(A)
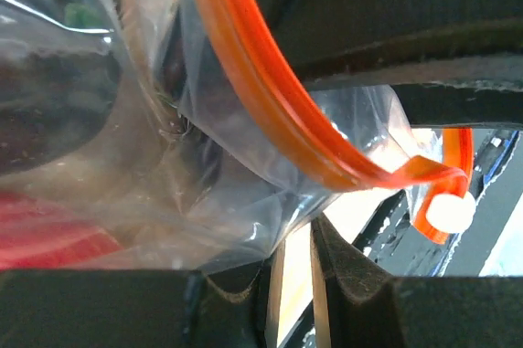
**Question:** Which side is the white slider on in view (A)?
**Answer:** right

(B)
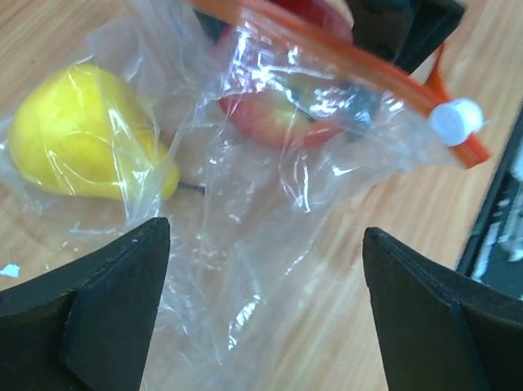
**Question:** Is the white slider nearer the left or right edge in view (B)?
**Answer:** right

